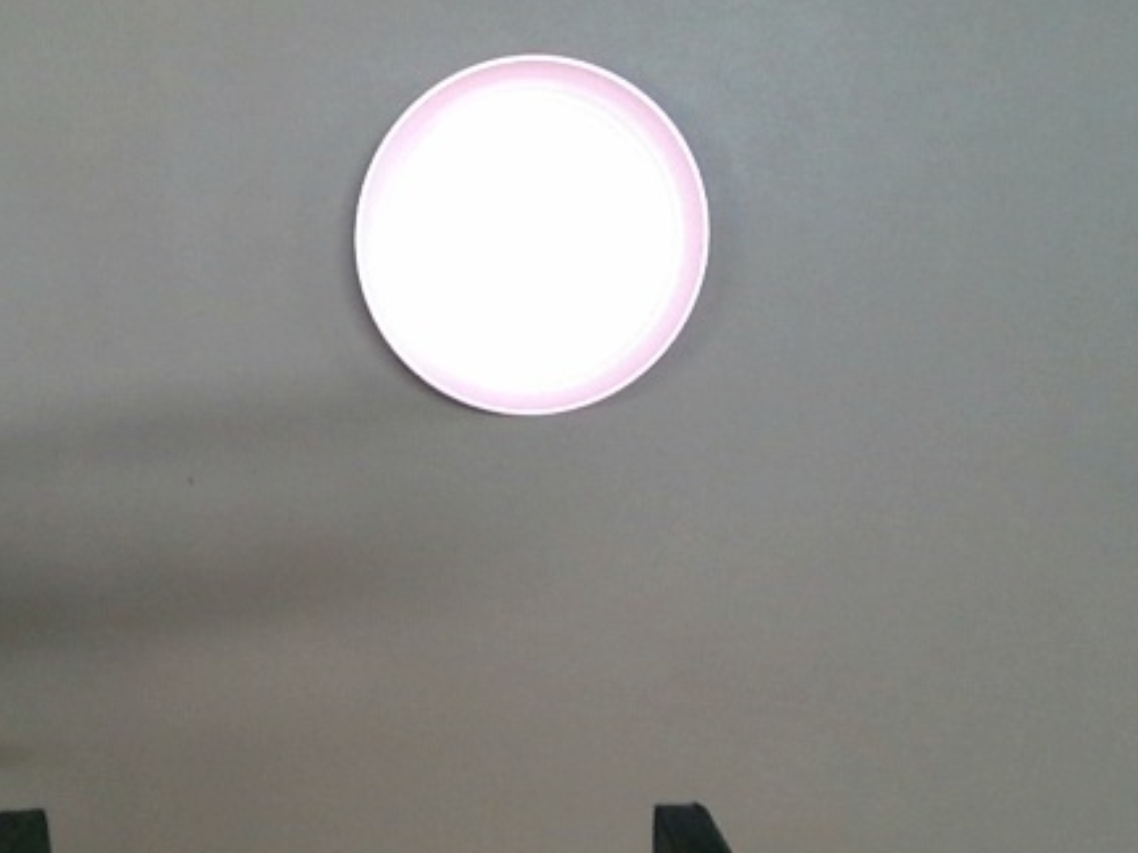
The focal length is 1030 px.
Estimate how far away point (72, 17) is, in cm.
57.0
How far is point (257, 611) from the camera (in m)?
0.63
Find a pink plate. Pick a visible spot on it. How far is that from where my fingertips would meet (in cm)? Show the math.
Where the fingertips would meet: at (353, 825), depth ~ 16.4 cm
Pink plate: at (534, 204), depth ~ 57.9 cm
Ahead = object depth - fingertip depth = 57.9 - 16.4 = 41.5 cm
Right of the fingertips ~ 7.5 cm
Down from the fingertips ~ -20.0 cm
Distance = sqrt(ahead**2 + right**2 + down**2) = sqrt(41.5**2 + 7.5**2 + (-20.0)**2) = 46.7 cm
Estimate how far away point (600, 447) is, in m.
0.61
